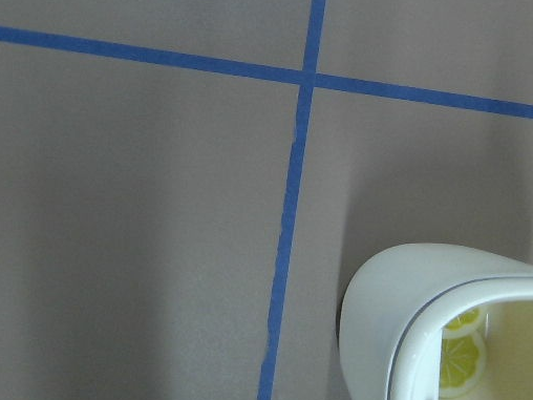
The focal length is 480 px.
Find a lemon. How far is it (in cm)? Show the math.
Location: (464, 354)
Edge pixels: (462, 337), (462, 394)
Apparent size = 394 - 337 = 57 px
Actual size ≈ 4.1 cm
Distance = focal length * actual size / apparent size = 480 * 4.1 / 57 = 34.5 cm
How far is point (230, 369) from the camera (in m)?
0.349
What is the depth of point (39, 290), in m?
0.337
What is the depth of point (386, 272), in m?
0.298
